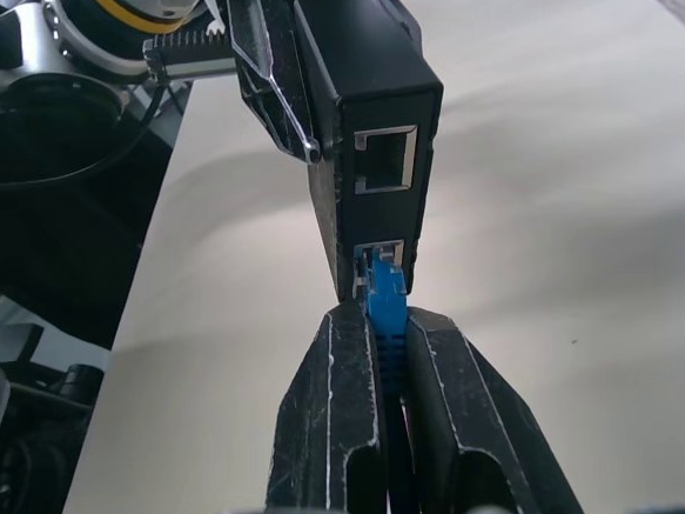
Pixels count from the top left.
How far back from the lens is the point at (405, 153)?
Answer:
9.0 centimeters
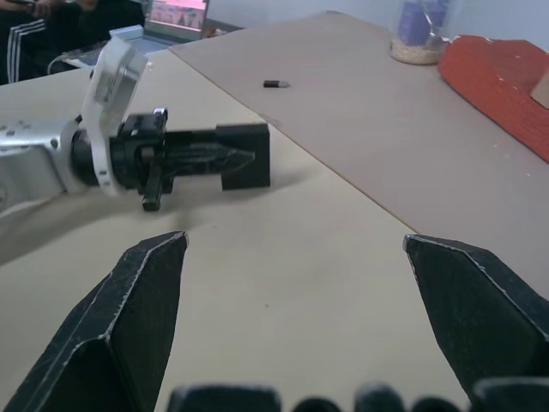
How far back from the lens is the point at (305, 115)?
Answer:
41.7 centimeters
